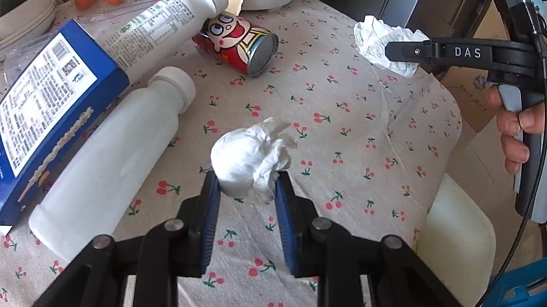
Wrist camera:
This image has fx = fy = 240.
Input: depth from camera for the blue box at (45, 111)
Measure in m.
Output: 0.119
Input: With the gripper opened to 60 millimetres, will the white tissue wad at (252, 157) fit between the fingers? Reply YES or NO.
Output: YES
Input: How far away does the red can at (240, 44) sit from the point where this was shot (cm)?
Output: 21.9
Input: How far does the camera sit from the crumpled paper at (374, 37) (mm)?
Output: 208
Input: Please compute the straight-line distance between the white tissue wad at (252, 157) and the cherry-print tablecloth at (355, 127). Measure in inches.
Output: 6.2
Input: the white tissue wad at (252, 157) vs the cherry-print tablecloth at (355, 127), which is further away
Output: cherry-print tablecloth
